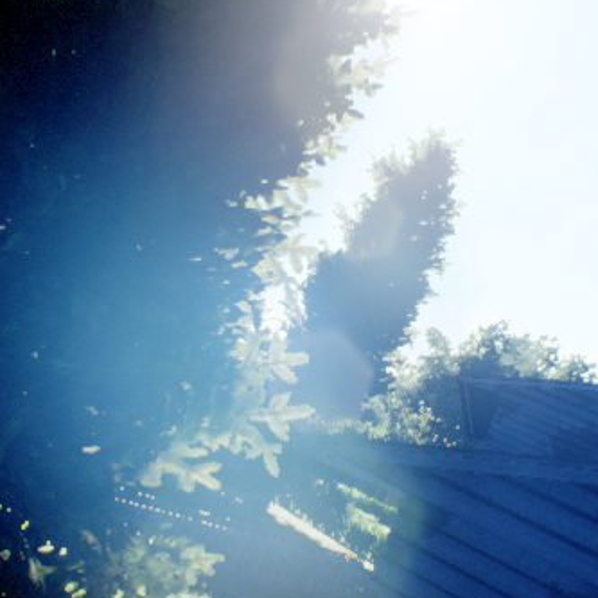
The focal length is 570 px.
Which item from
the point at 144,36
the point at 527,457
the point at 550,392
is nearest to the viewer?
the point at 527,457

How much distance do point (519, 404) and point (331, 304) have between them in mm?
17706

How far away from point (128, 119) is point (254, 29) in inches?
64.3

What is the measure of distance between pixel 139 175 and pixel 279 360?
2.70 m

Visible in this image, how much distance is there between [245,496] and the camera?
28.9m

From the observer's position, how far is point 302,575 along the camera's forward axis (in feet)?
64.2

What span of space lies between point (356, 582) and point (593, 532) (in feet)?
61.0

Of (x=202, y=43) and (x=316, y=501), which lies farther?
(x=316, y=501)

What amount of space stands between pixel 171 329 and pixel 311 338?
92.2 feet

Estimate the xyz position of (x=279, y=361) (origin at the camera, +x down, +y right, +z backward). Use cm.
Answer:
(62, -17, -572)

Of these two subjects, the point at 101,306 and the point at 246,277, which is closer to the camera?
the point at 246,277

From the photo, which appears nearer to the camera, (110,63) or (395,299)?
(110,63)

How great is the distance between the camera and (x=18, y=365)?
6.18m

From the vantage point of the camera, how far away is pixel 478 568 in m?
5.72

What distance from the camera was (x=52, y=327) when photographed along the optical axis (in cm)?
669

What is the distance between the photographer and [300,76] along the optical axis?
715 cm

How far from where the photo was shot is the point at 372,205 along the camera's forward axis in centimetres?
3509

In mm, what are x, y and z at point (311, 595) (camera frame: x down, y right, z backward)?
(10186, 517, -19939)

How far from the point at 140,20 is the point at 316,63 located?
7.16ft

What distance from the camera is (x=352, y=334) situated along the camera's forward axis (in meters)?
31.4

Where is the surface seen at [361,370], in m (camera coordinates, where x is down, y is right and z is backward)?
(3.88, 3.52, -31.00)

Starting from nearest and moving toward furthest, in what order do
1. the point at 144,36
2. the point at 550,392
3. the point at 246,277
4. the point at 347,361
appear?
the point at 246,277
the point at 144,36
the point at 550,392
the point at 347,361

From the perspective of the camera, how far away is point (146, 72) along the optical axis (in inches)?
247
